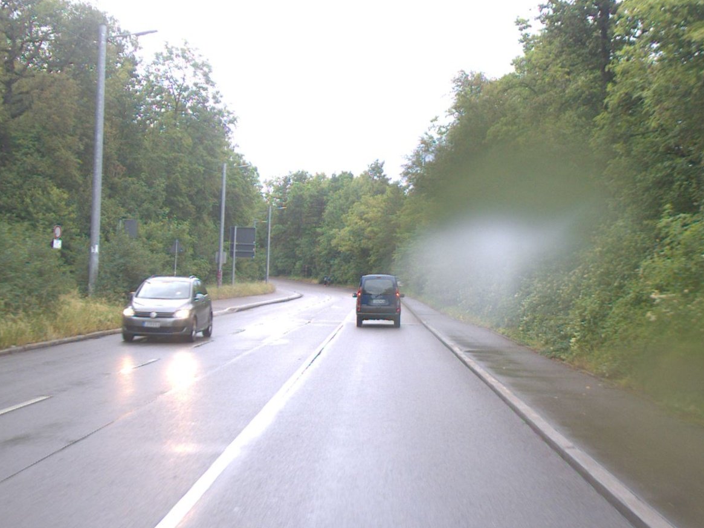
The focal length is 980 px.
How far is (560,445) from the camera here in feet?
30.0

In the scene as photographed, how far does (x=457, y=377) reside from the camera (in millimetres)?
15942

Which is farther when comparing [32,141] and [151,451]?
[32,141]

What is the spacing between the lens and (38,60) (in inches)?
2052

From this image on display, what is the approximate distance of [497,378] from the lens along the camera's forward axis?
14566mm

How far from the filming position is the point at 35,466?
8.00m

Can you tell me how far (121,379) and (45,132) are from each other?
3688 centimetres

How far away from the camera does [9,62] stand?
54.6m

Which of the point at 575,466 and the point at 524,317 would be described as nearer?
the point at 575,466

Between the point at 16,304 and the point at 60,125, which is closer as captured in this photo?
the point at 16,304

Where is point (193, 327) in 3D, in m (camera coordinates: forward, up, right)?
(24.75, -1.54, -3.97)

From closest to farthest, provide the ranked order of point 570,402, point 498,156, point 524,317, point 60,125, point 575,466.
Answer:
point 575,466
point 570,402
point 524,317
point 498,156
point 60,125

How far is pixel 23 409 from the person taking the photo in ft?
37.9

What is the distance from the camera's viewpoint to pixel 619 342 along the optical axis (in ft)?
54.2

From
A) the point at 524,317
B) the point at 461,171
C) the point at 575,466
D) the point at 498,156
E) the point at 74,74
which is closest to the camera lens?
the point at 575,466

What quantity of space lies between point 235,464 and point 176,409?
3461mm

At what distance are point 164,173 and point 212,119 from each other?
21.2 ft

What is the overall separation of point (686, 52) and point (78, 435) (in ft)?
33.8

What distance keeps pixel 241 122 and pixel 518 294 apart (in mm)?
49753

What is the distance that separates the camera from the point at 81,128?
175 feet

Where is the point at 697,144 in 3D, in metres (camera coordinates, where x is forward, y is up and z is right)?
(15.07, 1.79, 5.42)

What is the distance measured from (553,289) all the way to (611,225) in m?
1.80

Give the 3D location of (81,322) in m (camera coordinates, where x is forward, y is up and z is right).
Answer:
(25.13, -1.42, -6.81)
